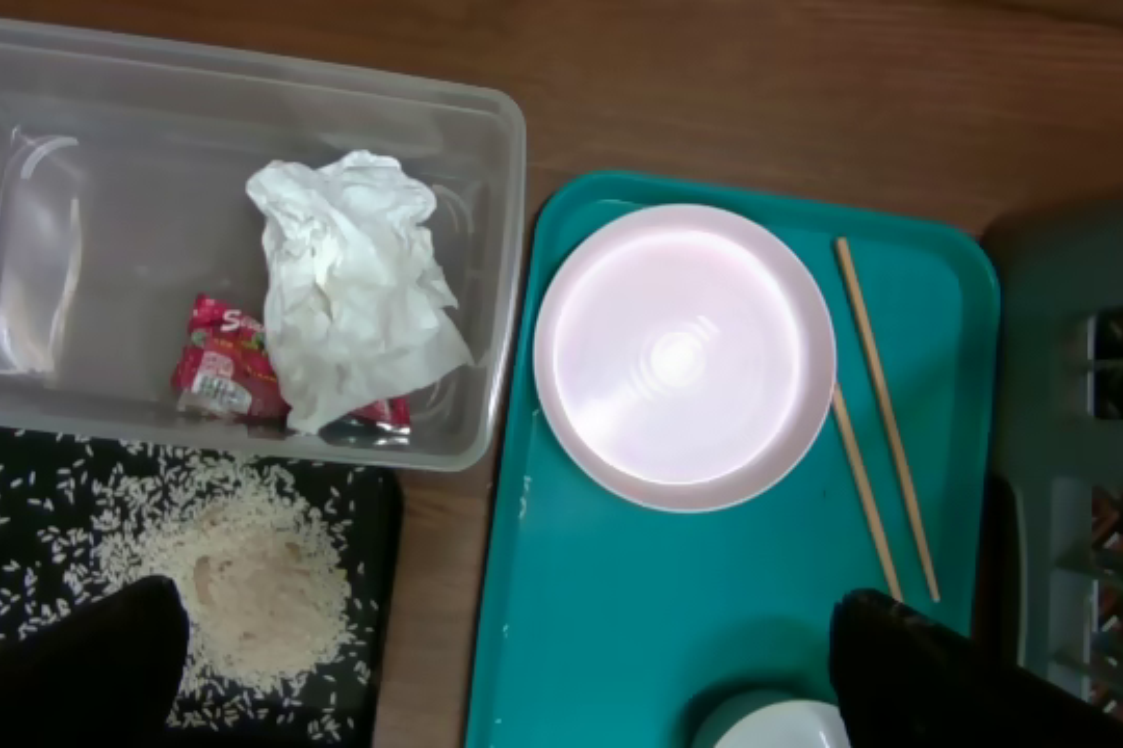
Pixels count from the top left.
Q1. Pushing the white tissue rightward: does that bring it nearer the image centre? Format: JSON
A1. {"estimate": "yes"}

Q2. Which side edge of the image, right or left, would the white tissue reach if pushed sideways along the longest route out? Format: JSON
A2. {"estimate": "right"}

